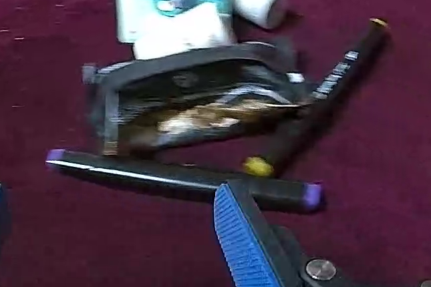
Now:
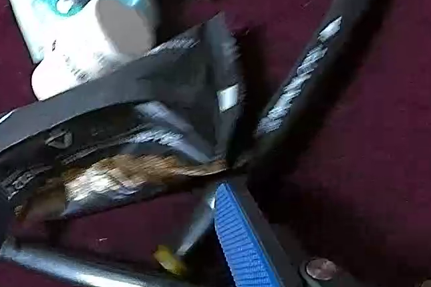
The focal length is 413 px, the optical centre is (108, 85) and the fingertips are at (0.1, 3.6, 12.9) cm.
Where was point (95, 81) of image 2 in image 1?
[212, 48]
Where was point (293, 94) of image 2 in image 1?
[325, 90]
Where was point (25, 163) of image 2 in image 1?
[148, 94]
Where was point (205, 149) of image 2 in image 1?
[288, 99]
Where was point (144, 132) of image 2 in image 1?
[242, 87]
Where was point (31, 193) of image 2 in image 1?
[135, 123]
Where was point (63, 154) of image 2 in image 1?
[177, 93]
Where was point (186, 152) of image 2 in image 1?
[277, 99]
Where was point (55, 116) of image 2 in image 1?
[185, 62]
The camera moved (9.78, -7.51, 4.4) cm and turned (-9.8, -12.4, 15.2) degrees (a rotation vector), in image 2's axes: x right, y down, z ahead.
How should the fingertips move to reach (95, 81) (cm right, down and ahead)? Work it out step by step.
Match in image 1: (212, 48)
Lens distortion: small
Without the rotation = (212, 48) rotated by (9.8, 12.4, -15.2) degrees = (294, -73)
Parallax in x = 294 - 95 = 199 px
Pixels from centre = 294 - 108 = 186 px
Depth = (focal length * move right - pixels from centre * move ahead) / parallax = (413 * 9.78 - 186 * 4.4) / 199 = (4039.14 - 818.4) / 199 = 3220.74 / 199 = 16.2 cm
Right of the camera = (x - centre x) * depth / focal length = (95 - 108) * 16.2 / 413 = -0.5 cm
Down from the camera = (y - centre y) * depth / focal length = (81 - 85) * 16.2 / 413 = -0.2 cm
Offset = (right, down, depth) - fingertips = (-0.5, -0.2, 16.2) - (0.1, 3.6, 12.9) = (-0.6, -3.8, 3.3) cm
Would closing now pinch that exact spot? no
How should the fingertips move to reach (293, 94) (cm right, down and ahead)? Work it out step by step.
Match in image 1: (325, 90)
Lens distortion: too large to triangulate
Depth: about 12.8 cm
Right of the camera: about 6.2 cm
Down from the camera: about 0.3 cm
Offset = (right, down, depth) - fingertips = (6.2, 0.3, 12.8) - (0.1, 3.6, 12.9) = (6.1, -3.3, -0.1) cm
Would closing now pinch that exact spot? no
